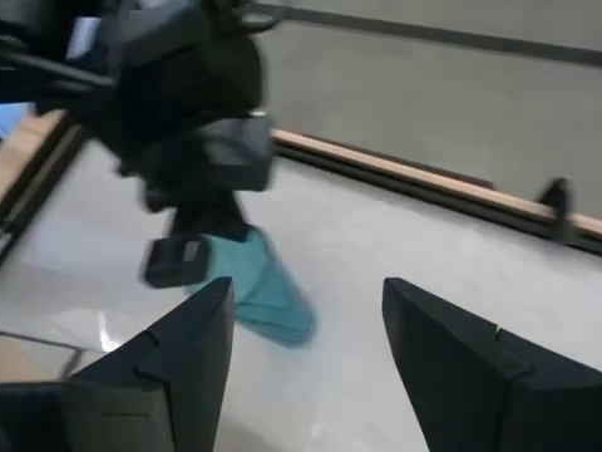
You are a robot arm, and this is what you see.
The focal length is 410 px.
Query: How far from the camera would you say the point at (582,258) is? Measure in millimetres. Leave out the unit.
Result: 474
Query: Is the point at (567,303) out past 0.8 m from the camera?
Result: no
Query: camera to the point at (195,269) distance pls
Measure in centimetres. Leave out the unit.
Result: 28.1
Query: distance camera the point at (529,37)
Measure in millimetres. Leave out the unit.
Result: 1726
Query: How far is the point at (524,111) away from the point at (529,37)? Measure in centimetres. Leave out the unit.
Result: 39.0
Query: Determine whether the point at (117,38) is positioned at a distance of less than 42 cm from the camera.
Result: yes
